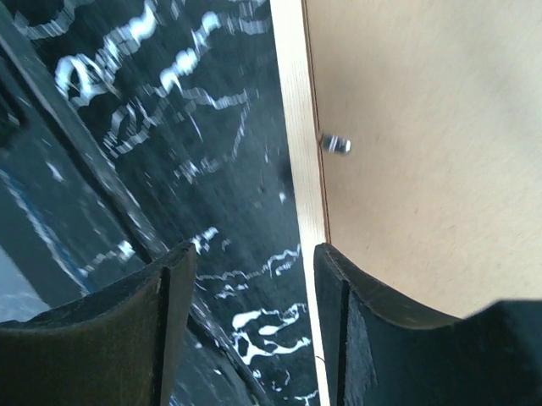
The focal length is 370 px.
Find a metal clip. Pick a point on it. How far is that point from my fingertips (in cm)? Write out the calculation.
Where the fingertips would meet: pixel (252, 250), depth ~ 14.9 cm
Metal clip: pixel (336, 144), depth ~ 19.3 cm
Ahead = object depth - fingertip depth = 19.3 - 14.9 = 4.4 cm
Right of the fingertips ~ 4.2 cm
Down from the fingertips ~ -5.0 cm
Straight-line distance = sqrt(ahead**2 + right**2 + down**2) = sqrt(4.4**2 + 4.2**2 + (-5.0)**2) = 7.9 cm
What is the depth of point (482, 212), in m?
0.18
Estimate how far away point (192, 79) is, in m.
0.22
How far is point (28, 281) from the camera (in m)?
0.32
